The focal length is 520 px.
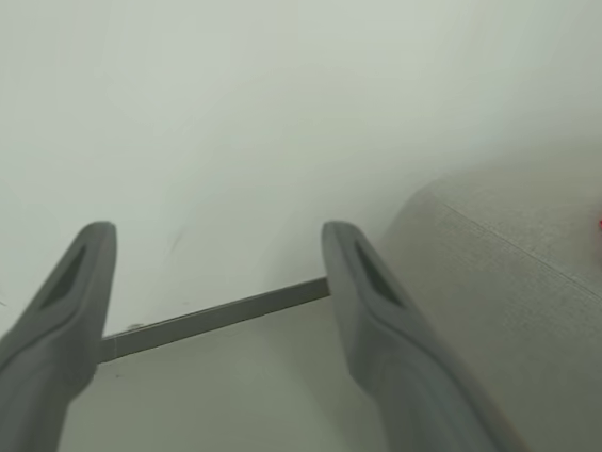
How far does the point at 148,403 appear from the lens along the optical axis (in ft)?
2.389

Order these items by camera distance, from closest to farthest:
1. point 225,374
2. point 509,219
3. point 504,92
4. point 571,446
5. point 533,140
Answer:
point 571,446, point 509,219, point 225,374, point 504,92, point 533,140

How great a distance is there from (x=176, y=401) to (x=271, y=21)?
52.9 centimetres

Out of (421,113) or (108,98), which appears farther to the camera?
(421,113)

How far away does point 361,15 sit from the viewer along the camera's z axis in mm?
703

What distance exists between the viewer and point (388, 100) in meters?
0.810

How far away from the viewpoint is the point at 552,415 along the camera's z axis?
0.524m

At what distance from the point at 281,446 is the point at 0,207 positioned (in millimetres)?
460

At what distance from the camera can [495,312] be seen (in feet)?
1.842

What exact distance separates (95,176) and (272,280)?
0.367 meters

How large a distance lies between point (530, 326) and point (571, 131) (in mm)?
730

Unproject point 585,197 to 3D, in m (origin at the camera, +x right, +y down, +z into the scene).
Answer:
(0.301, -0.032, 0.595)

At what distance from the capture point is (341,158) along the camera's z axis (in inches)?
32.37

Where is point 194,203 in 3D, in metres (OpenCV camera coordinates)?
(-0.148, -0.031, 0.720)

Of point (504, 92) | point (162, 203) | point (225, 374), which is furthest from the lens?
point (504, 92)

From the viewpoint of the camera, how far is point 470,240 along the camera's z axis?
59.0cm

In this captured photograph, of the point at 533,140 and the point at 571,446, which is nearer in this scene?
the point at 571,446

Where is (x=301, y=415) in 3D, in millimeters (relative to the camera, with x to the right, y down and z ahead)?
(-2, 255, 747)

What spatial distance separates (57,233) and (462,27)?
0.665m

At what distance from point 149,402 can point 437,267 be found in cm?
42.5

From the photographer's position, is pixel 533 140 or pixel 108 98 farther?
pixel 533 140

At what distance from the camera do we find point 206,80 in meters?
0.633

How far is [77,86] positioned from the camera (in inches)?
21.78
